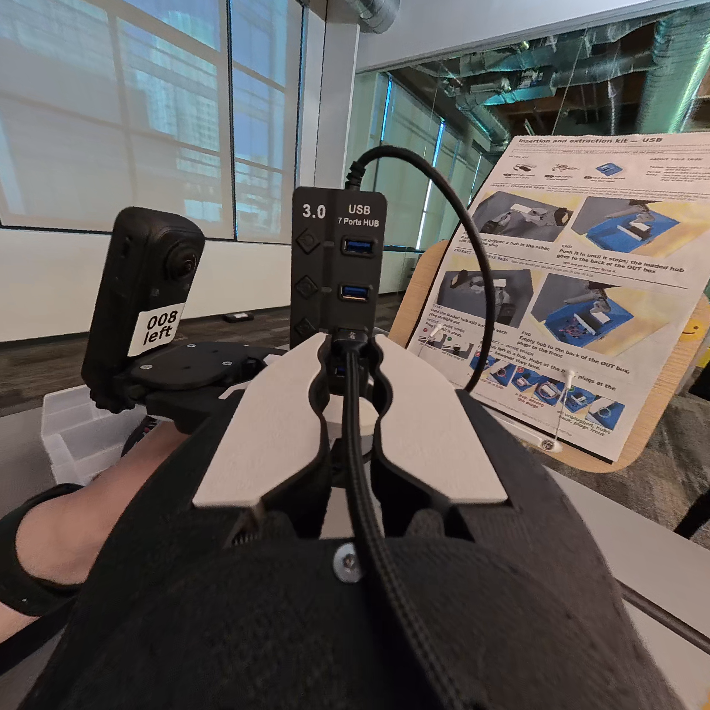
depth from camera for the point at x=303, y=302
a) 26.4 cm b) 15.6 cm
b)

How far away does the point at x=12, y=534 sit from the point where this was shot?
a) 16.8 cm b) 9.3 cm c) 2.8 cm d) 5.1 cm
a)

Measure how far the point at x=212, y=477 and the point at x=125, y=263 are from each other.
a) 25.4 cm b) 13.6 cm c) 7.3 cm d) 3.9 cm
b)

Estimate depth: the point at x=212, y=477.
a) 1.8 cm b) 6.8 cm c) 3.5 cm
b)

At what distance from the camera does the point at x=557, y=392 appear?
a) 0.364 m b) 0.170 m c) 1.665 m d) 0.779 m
a)

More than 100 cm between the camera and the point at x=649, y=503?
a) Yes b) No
a)

